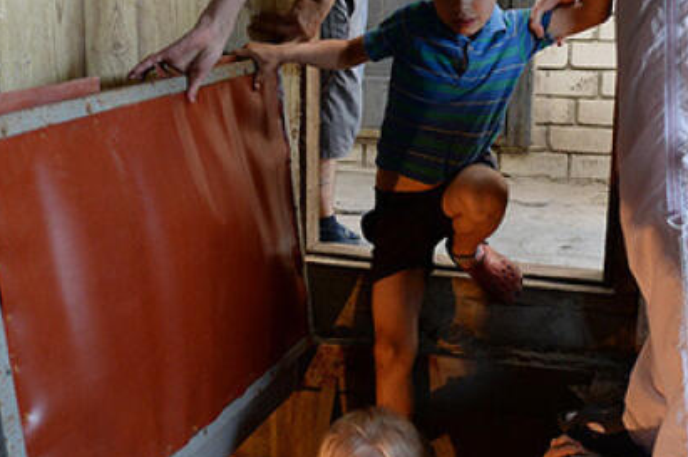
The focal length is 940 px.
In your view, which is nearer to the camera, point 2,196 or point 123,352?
point 2,196

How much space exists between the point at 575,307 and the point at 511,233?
5.13 feet

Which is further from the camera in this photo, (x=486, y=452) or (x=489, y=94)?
(x=486, y=452)

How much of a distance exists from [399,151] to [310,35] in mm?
437

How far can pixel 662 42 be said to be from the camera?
5.27ft

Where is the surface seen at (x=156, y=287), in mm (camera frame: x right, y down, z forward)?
(-407, 127, 2044)

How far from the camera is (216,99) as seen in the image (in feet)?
7.89

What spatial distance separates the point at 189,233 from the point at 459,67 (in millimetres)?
826

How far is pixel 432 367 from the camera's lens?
9.94 feet

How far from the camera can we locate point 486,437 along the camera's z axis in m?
3.18

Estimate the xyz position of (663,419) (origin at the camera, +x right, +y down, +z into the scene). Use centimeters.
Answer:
(59, 35, 175)

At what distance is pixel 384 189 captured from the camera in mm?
2696

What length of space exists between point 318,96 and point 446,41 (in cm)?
95

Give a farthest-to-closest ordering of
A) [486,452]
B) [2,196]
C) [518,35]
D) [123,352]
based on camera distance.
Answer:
1. [486,452]
2. [518,35]
3. [123,352]
4. [2,196]

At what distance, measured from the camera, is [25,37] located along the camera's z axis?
2.58 meters

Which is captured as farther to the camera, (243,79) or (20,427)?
(243,79)

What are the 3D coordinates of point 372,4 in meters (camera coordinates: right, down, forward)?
(0.17, -1.36, 5.70)

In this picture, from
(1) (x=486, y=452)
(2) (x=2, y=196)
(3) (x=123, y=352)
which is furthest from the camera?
(1) (x=486, y=452)

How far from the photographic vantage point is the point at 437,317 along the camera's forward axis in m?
2.93

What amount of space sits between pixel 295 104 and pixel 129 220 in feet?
3.72

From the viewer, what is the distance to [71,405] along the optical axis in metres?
1.74

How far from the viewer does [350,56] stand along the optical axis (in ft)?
8.19

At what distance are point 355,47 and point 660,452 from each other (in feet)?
4.24
